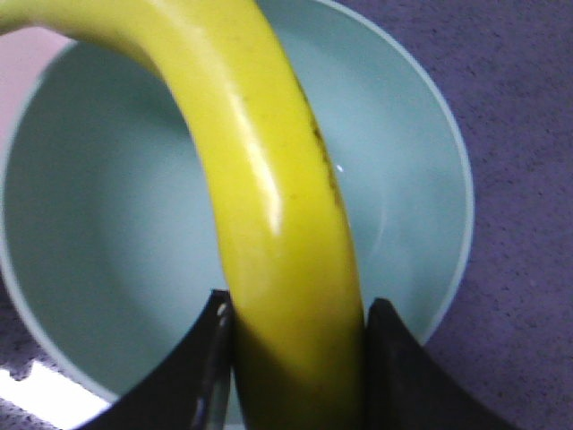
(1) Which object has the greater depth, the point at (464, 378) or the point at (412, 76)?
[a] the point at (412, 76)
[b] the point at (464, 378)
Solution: b
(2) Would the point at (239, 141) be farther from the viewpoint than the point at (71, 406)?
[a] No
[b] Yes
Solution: a
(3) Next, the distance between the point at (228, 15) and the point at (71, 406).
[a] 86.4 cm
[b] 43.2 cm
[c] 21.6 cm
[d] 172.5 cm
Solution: c
